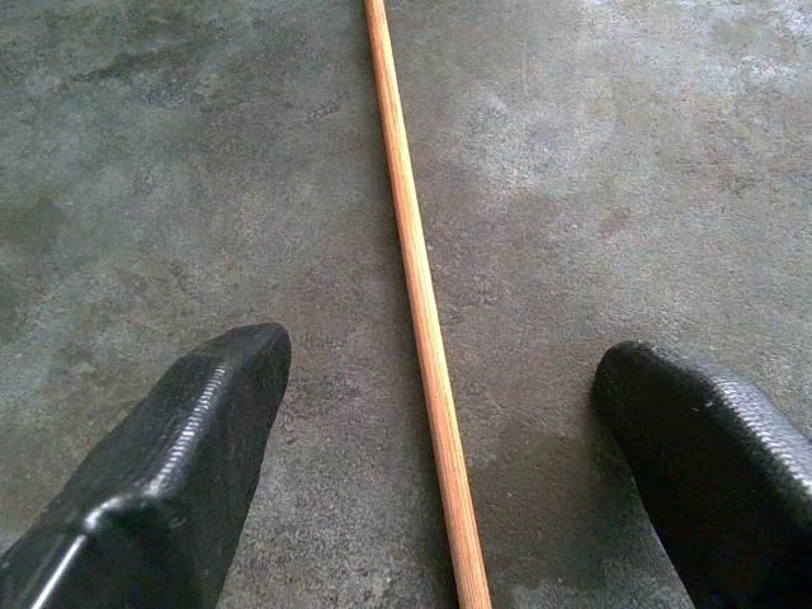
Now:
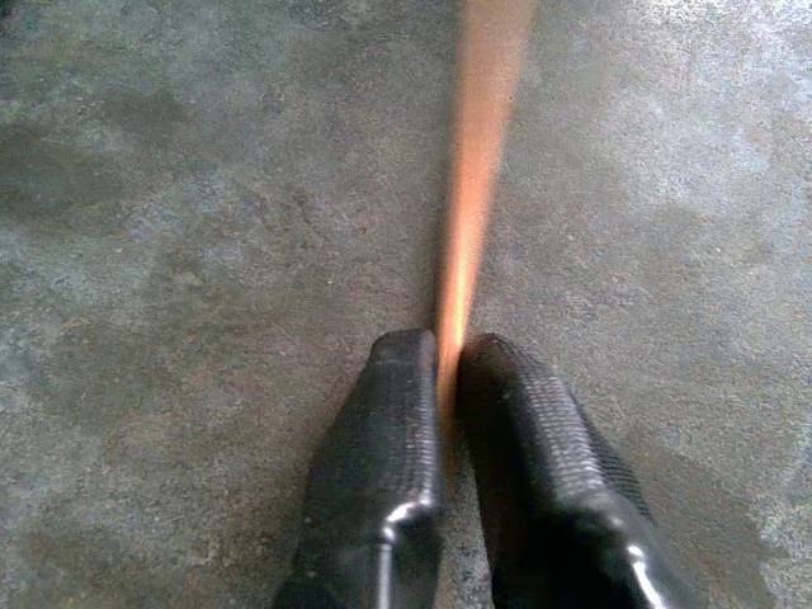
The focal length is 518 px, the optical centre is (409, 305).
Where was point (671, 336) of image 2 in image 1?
[539, 322]
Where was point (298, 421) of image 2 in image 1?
hidden
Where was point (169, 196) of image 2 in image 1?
[58, 294]
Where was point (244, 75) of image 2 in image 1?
[114, 167]
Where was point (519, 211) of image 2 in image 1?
[377, 234]
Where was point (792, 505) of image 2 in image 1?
hidden
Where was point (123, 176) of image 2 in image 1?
[16, 286]
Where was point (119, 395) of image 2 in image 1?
[32, 490]
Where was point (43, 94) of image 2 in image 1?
out of view
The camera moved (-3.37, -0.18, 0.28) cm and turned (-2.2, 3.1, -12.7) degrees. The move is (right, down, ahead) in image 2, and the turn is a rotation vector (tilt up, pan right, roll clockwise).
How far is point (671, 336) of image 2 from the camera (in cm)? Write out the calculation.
Match in image 1: (539, 322)
Lens distortion: small
Corrected for the turn = (539, 322) rotated by (2.2, -3.1, 12.7) degrees = (505, 327)
Parallax in x = 505 - 671 = -166 px
Pixels from centre = 505 - 409 = 96 px
Depth = (focal length * move right - pixels from centre * move ahead) / parallax = (518 * (-3.37) - 96 * 0.28) / (-166) = (-1745.66 - 26.88) / (-166) = -1772.54 / (-166) = 10.7 cm
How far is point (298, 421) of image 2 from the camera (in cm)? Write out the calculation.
Match in image 1: hidden, so can't triangulate
Estimated depth ≈ 9.9 cm
